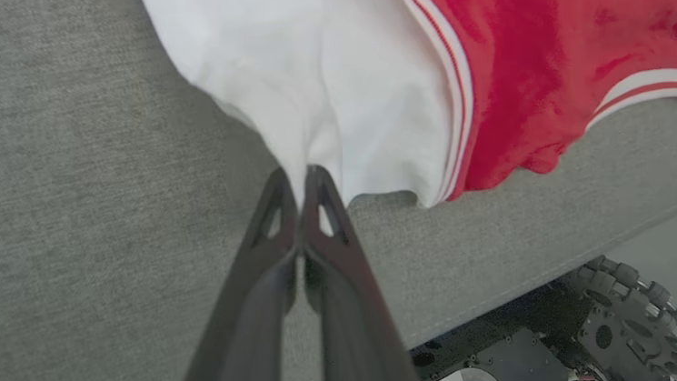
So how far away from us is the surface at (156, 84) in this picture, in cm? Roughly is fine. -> 13 centimetres
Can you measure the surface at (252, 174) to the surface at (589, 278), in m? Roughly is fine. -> 0.46 metres
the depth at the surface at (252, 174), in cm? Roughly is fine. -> 15 centimetres
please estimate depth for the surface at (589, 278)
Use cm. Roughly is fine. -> 49 centimetres
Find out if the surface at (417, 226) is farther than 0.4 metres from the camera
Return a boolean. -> false
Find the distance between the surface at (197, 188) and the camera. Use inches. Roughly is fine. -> 6 inches
